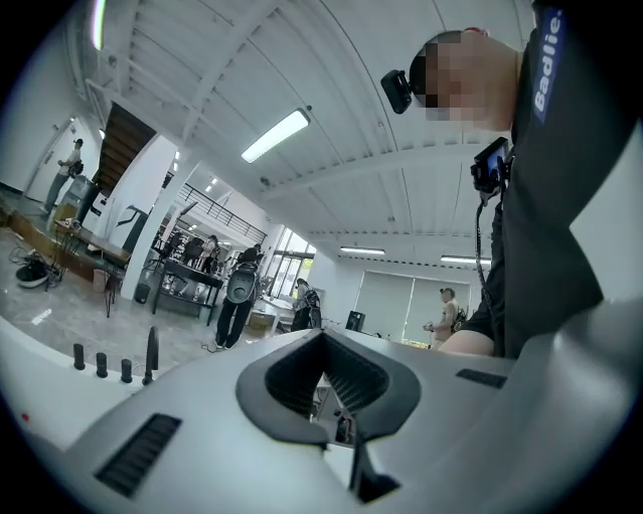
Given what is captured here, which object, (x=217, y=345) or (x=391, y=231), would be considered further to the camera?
(x=391, y=231)

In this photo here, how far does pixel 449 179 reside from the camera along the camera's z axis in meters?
1.453

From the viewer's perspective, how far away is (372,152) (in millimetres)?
1577

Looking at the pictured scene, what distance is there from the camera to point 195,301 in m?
2.122

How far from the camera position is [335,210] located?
10.156ft

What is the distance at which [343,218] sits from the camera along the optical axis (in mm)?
3292

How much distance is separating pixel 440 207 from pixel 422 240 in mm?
949

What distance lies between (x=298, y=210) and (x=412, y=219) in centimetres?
249.0

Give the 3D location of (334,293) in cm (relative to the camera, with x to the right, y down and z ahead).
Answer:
(47.1, 130.8, 536.6)

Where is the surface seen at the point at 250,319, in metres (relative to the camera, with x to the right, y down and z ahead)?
(-1.622, 1.423, 3.133)

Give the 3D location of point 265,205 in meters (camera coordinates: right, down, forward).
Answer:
(-1.316, -1.201, 3.327)

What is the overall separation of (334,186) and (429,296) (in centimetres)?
425.4

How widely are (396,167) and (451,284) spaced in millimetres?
4260

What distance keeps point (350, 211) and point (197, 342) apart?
3367 mm

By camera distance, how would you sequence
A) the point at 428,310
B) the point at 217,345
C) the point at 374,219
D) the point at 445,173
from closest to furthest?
1. the point at 445,173
2. the point at 217,345
3. the point at 374,219
4. the point at 428,310

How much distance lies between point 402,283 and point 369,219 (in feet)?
9.196

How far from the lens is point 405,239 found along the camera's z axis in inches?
117.35

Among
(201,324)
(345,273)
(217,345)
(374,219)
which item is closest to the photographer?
(217,345)

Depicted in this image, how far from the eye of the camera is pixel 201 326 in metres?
2.051

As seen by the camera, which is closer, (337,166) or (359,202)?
(337,166)

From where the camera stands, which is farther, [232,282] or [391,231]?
[391,231]

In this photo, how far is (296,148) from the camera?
72.79 inches

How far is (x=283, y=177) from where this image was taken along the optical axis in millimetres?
2534
